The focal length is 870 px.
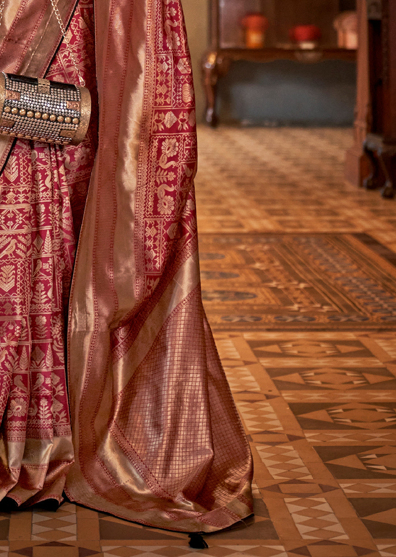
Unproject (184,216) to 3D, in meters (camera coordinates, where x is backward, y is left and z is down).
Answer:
(-2.07, 0.03, -0.15)

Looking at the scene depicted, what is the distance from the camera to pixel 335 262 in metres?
4.80

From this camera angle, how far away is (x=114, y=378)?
6.86 ft

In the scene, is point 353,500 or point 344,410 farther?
point 344,410

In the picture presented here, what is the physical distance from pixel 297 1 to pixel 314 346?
966 centimetres

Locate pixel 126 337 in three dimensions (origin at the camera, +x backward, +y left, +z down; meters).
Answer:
(-2.09, 0.17, 0.14)

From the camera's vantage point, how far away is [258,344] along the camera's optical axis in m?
3.41

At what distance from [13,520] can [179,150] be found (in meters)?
0.92

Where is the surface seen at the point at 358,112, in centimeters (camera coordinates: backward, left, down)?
(-761, -141, -146)

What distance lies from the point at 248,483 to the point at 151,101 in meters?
0.92

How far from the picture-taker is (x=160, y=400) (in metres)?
2.05

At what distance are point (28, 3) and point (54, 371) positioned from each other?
32.8 inches

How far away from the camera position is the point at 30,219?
1.98 metres

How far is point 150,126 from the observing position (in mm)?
2002

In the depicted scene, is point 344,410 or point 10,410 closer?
point 10,410

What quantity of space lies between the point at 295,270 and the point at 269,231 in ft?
3.30

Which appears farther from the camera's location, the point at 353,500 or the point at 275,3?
the point at 275,3

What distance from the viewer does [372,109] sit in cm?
735

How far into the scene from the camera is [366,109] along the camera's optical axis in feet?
24.2

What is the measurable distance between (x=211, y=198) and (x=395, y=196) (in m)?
1.48

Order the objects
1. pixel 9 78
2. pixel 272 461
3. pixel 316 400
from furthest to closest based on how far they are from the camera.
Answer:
pixel 316 400
pixel 272 461
pixel 9 78

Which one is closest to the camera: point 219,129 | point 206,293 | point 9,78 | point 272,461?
point 9,78

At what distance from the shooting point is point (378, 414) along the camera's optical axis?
2682mm
